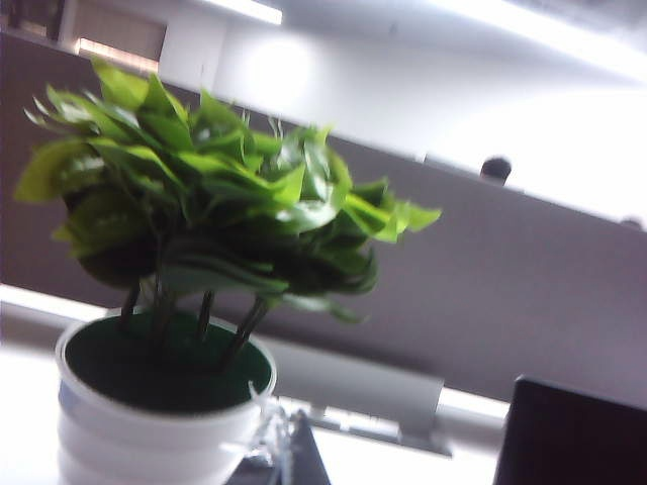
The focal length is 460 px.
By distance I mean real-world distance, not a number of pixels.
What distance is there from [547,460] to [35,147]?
645 millimetres

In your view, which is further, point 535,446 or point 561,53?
point 561,53

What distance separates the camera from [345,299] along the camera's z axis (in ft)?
2.12

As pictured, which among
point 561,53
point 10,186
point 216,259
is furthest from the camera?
point 561,53

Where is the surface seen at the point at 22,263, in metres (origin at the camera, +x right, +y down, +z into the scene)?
(-0.411, 0.026, 0.613)

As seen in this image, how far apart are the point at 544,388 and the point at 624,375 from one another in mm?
538

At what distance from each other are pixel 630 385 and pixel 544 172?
9.852ft

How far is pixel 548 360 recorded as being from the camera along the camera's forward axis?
0.69 m

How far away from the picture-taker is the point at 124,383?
319 mm

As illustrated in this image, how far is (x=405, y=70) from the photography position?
353.6 cm

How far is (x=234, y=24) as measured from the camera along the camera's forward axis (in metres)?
3.85

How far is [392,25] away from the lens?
349.4cm

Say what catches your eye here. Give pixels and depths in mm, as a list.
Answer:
- lid [571, 434]: 285 mm

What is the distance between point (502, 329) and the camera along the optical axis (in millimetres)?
673

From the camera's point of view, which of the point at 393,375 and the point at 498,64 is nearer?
the point at 393,375

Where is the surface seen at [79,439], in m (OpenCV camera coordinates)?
(-0.165, 0.127, 0.300)

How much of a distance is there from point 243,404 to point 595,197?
3.61 meters

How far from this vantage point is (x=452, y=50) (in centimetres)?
341.9
